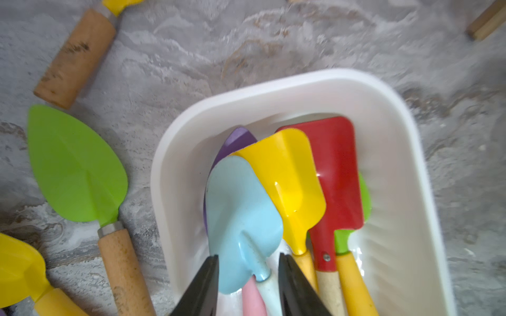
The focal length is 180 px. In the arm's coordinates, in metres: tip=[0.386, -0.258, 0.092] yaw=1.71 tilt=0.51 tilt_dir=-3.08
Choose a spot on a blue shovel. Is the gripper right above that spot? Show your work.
Blue shovel: pixel (241, 213)
Where the gripper would land: (246, 238)
Error right in the picture ≈ -0.005 m
Error up in the picture ≈ 0.017 m
Picture right, in the arm's axes = (cos(yaw), sin(yaw)) = (cos(1.71), sin(1.71)) = (-0.139, 0.990)
Picture up, in the arm's axes = (-sin(yaw), cos(yaw)) = (-0.990, -0.139)
Move = error right · picture right + error up · picture up = -0.005 · (-0.139, 0.990) + 0.017 · (-0.990, -0.139) = (-0.016, -0.007) m
Goal = tip + move = (0.386, -0.258) + (-0.016, -0.007) = (0.370, -0.265) m
Length of the move = √((-0.016)² + (-0.007)²) = 0.017 m
Lined up (within 0.02 m)? 0.017 < 0.02, so yes
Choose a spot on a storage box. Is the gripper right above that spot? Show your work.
Storage box: pixel (301, 79)
Where the gripper would land: (246, 238)
Error right in the picture ≈ 0.029 m
Error up in the picture ≈ 0.094 m
Picture right, in the arm's axes = (cos(yaw), sin(yaw)) = (cos(1.71), sin(1.71)) = (-0.139, 0.990)
Picture up, in the arm's axes = (-sin(yaw), cos(yaw)) = (-0.990, -0.139)
Move = error right · picture right + error up · picture up = 0.029 · (-0.139, 0.990) + 0.094 · (-0.990, -0.139) = (-0.097, 0.016) m
Goal = tip + move = (0.386, -0.258) + (-0.097, 0.016) = (0.289, -0.242) m
Length of the move = √((-0.097)² + 0.016²) = 0.098 m
Lined up (within 0.02 m)? 0.098 ≥ 0.02, so no
